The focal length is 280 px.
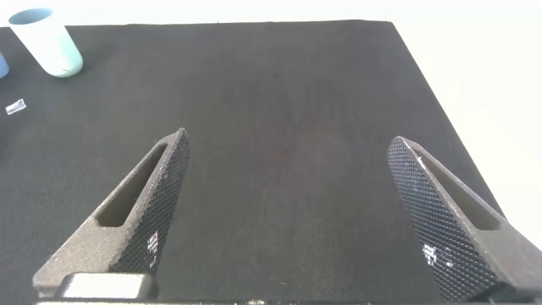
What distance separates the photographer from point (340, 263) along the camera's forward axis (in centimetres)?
29.0

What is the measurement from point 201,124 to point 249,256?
0.21 m

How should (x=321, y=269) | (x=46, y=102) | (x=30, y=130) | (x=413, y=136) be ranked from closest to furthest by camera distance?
(x=321, y=269)
(x=413, y=136)
(x=30, y=130)
(x=46, y=102)

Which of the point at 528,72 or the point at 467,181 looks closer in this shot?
the point at 467,181

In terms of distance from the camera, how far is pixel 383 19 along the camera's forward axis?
25.44 inches

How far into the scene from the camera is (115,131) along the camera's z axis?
416mm

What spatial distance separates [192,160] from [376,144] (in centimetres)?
25.9

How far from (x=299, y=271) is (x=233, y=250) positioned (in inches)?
2.92

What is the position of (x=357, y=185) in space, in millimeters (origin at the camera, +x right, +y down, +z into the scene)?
(113, 37, 348)

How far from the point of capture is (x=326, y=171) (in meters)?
0.36

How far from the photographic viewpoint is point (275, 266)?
0.950 ft

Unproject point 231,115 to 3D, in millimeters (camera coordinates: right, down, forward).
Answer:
(-58, -63, 431)

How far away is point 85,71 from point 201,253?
445 mm

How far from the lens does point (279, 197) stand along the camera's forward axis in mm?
340

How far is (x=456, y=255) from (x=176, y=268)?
272 mm

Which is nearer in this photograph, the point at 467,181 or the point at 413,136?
the point at 467,181

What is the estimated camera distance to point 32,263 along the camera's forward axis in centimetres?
29.5

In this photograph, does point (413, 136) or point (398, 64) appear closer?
point (413, 136)

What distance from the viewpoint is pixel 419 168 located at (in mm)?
109

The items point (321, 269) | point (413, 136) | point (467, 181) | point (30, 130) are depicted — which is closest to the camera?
point (321, 269)

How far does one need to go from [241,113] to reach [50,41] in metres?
0.35

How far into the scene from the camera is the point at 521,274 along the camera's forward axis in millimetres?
69

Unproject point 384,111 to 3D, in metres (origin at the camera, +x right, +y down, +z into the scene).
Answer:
(0.182, -0.069, 0.431)
